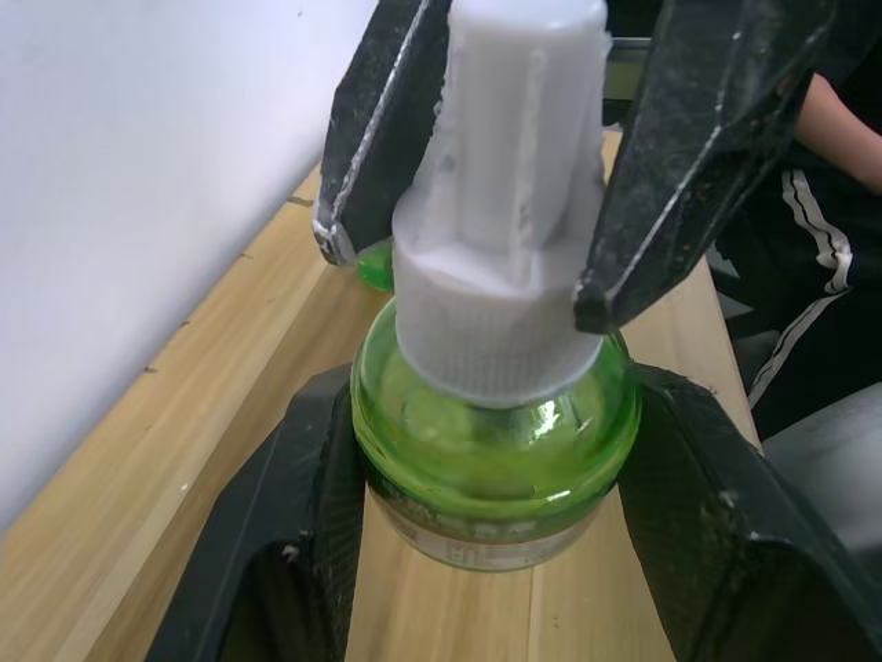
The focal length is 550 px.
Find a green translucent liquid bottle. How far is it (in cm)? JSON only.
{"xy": [491, 490], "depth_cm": 6.4}
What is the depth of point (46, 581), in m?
0.186
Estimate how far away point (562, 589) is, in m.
0.194
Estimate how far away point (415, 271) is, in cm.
5.7
